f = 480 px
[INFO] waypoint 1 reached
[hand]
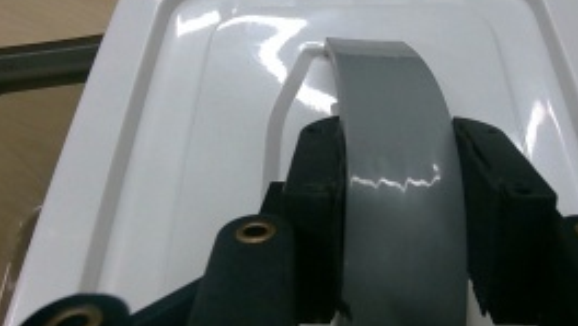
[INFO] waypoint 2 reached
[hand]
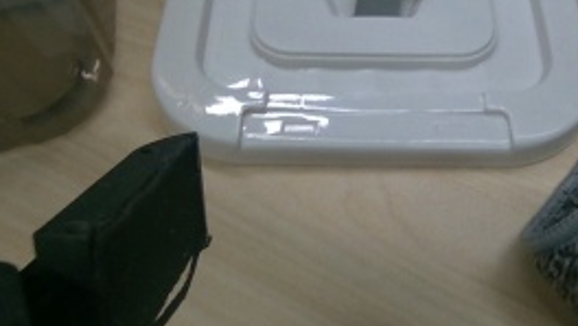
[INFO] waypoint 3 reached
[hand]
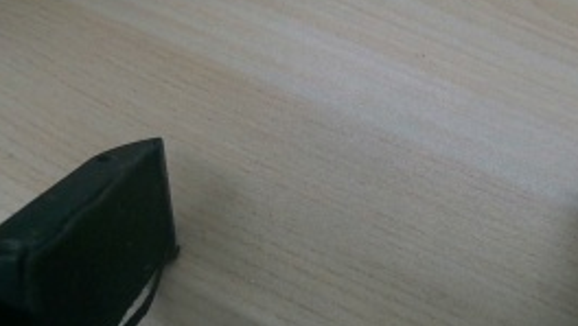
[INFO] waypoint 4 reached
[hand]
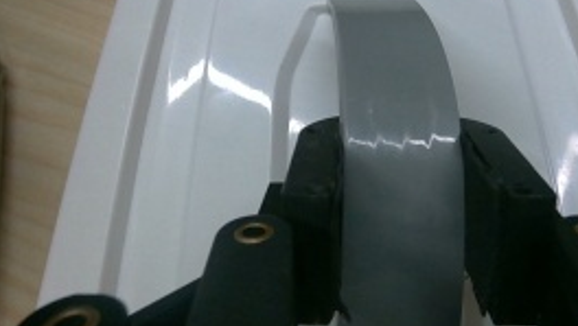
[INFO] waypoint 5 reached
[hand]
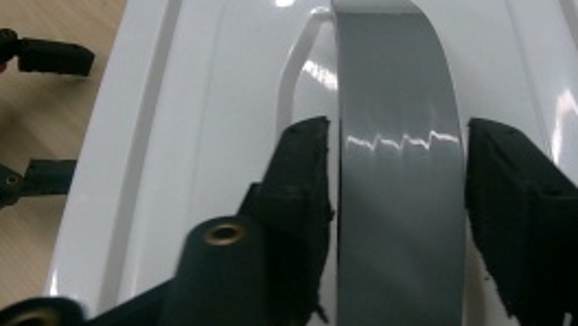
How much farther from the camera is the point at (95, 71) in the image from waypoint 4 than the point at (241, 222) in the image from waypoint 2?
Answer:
0.038 m
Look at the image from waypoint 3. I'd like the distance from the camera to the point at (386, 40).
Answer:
0.116 m
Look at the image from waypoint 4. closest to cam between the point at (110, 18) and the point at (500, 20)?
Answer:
The point at (500, 20)
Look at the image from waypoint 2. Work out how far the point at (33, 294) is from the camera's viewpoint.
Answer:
0.068 m
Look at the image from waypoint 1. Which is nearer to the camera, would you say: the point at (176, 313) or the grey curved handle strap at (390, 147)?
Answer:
The point at (176, 313)
